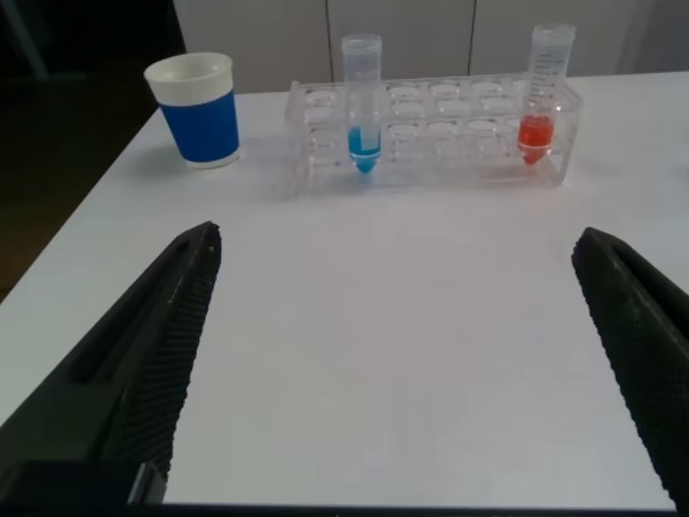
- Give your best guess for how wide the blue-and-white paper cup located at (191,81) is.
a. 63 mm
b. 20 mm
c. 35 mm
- a. 63 mm
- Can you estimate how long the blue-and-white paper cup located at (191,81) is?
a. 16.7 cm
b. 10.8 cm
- b. 10.8 cm
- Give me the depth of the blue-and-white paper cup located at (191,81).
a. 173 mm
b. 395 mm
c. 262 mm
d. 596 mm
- b. 395 mm
